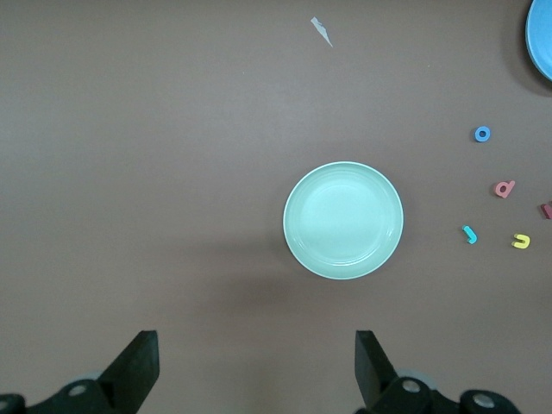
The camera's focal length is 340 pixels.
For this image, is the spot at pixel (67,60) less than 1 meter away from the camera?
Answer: Yes.
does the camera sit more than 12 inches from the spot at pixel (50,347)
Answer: Yes.
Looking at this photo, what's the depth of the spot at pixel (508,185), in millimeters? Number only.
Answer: 557
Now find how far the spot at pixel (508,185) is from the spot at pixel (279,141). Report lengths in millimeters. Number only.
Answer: 393
